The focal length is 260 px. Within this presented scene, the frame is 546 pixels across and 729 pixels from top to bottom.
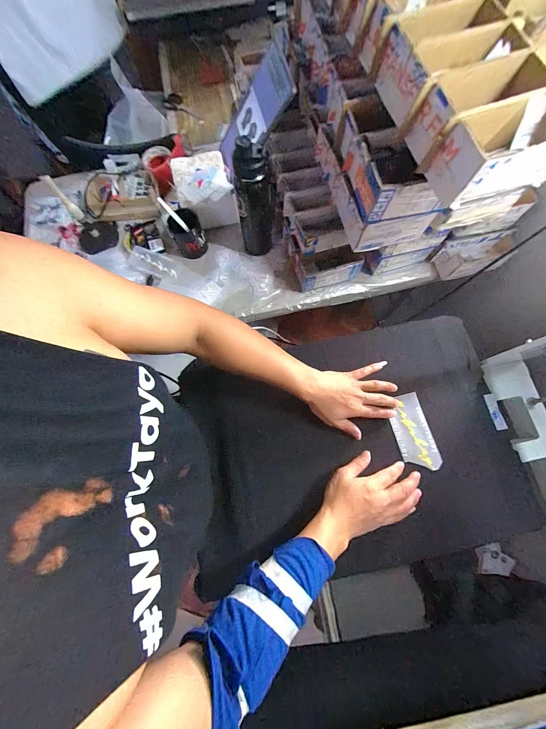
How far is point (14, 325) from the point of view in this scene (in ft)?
0.58

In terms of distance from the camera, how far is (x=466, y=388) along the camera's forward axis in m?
0.54

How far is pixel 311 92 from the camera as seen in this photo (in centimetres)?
61.2

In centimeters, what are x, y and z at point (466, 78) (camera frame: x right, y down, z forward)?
(29.0, -42.9, 39.6)

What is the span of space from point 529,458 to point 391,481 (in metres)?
0.44

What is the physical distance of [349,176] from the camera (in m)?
0.51

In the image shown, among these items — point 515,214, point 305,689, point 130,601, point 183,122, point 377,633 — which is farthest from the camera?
point 183,122

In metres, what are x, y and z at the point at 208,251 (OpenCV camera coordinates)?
(-0.192, -0.334, 0.780)

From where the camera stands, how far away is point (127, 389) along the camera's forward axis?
0.760 feet

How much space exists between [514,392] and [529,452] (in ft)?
0.46

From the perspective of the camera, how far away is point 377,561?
45.9 cm

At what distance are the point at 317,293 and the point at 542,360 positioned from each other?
55.3cm

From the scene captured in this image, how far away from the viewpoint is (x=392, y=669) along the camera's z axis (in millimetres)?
441

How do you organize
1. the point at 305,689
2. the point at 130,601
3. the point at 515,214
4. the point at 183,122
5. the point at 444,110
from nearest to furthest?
1. the point at 130,601
2. the point at 444,110
3. the point at 305,689
4. the point at 515,214
5. the point at 183,122

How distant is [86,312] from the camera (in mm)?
228

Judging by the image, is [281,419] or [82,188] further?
[82,188]

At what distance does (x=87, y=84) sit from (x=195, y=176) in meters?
0.79

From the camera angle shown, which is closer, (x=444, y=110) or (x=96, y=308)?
(x=96, y=308)

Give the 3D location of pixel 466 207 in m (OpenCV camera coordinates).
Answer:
(0.380, -0.308, 0.519)

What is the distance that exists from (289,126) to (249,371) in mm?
687

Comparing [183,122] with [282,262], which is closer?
[282,262]

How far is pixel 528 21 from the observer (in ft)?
1.35

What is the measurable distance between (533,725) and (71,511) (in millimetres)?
565
